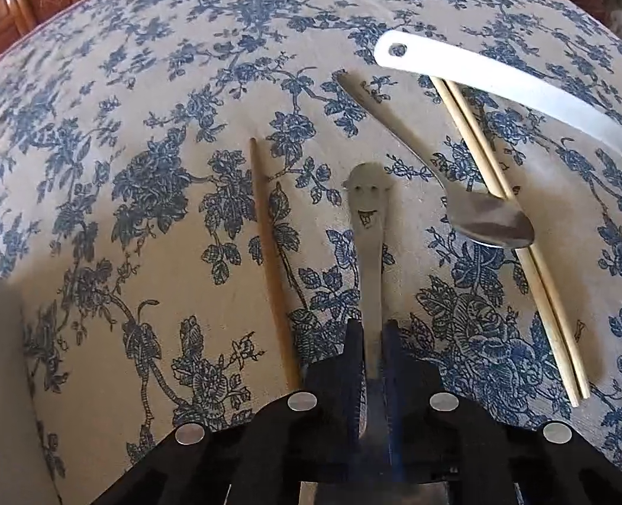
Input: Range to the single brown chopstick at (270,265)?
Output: 5.8 inches
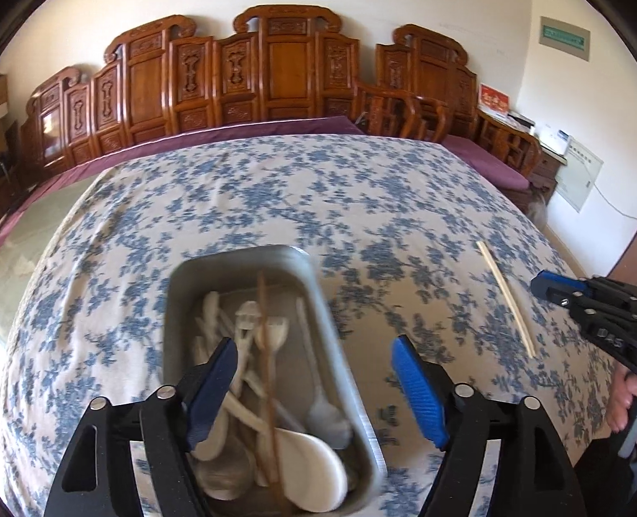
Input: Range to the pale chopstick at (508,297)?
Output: 10.6 inches
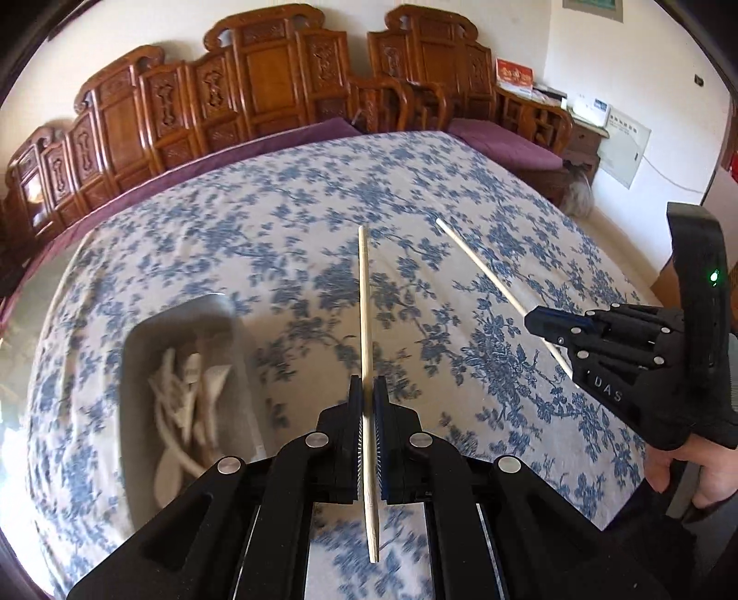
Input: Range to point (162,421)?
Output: 7.1 inches
